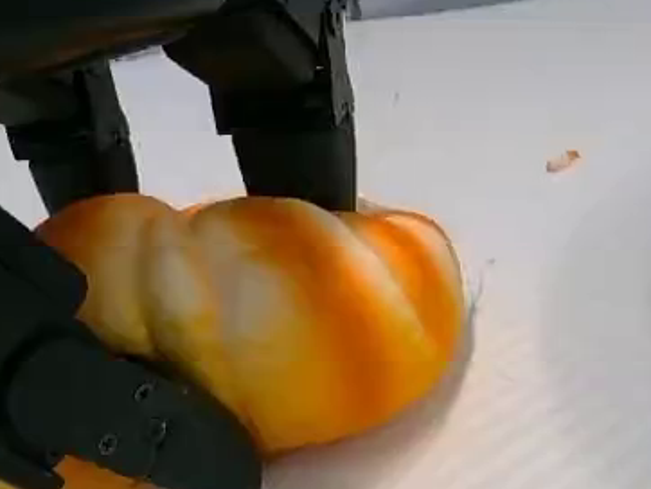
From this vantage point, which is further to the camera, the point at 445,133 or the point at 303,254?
the point at 445,133

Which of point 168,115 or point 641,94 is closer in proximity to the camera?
point 641,94

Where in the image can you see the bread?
(285, 299)

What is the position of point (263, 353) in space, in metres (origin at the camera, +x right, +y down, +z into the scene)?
(-0.011, 0.018, 0.121)

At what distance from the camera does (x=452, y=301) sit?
0.149 metres

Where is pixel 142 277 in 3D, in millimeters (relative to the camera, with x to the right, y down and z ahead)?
(-30, 5, 114)

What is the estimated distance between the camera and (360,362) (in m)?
0.130

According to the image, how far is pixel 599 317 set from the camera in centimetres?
16.6

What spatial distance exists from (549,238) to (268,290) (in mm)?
102

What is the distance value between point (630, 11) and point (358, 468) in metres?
0.286

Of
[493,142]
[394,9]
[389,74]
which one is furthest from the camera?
[394,9]

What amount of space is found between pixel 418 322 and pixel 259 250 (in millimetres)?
35

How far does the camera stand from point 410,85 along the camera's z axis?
317 millimetres

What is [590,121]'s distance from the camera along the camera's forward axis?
0.829ft

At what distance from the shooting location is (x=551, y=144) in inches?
9.59

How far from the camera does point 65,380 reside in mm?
90

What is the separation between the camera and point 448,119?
0.909 ft

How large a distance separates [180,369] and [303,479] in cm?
3.8
